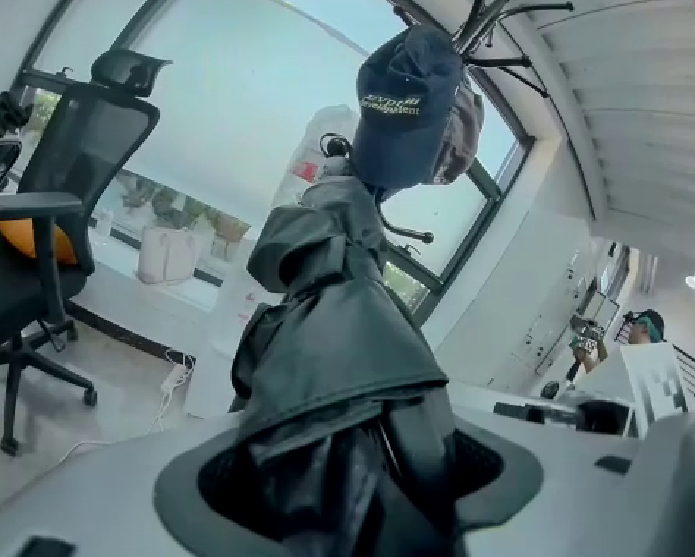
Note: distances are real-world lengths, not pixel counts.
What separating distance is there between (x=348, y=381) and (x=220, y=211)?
4.273 ft

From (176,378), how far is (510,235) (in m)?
2.09

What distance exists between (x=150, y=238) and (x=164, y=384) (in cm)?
63.6

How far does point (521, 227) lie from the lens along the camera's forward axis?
1.23 meters

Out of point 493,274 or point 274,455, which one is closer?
point 274,455

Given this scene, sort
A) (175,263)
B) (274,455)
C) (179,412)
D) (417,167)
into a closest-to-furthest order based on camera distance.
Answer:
(274,455), (417,167), (179,412), (175,263)

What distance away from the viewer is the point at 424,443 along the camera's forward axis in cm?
6.0

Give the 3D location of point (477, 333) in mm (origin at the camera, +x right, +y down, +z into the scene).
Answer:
(785, 322, 1191)

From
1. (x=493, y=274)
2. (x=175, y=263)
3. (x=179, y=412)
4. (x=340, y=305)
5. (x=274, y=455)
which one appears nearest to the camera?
(x=274, y=455)

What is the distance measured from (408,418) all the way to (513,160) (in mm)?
2162

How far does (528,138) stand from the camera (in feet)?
4.53

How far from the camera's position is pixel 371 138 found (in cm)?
27.0

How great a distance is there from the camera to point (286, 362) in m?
0.08

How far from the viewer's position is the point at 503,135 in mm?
1401

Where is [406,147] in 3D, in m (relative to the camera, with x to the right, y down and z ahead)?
(0.077, -0.173, 0.266)

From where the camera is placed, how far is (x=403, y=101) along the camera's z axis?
229 millimetres

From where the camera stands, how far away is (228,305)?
2.117ft

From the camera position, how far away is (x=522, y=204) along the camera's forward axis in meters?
1.28

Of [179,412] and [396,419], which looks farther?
[179,412]

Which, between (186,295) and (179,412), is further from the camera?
(186,295)

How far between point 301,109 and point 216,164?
0.53 m

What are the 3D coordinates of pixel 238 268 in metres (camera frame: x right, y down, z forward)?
(-0.321, -0.032, 0.615)

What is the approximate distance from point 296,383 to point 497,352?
4.339 ft
